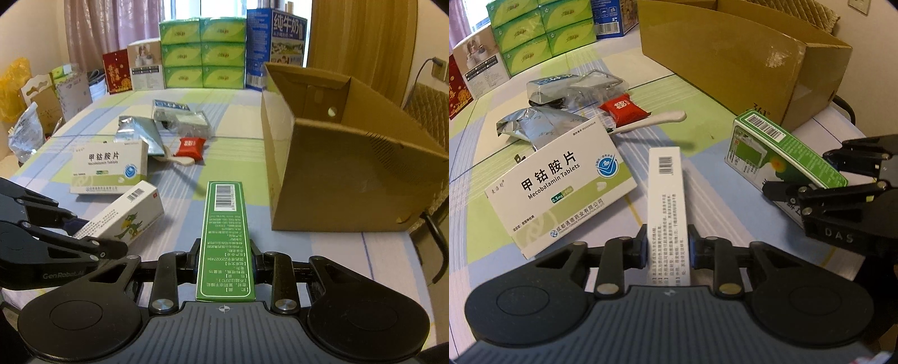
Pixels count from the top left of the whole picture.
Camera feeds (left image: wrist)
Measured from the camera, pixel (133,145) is 251 mm away.
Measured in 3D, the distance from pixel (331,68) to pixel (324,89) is 369 mm.
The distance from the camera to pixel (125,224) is 188 mm.
